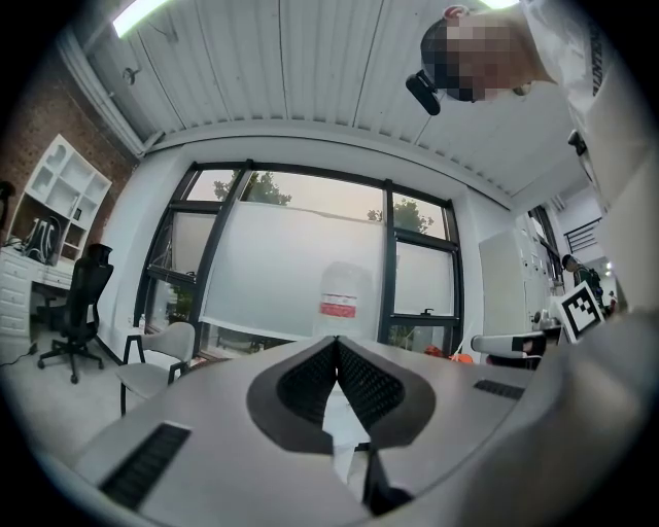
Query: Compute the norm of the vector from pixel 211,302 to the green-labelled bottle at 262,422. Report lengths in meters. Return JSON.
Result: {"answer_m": null}
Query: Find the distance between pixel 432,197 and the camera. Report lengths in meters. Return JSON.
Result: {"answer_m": 1.72}
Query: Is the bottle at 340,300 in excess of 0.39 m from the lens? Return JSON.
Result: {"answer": true}
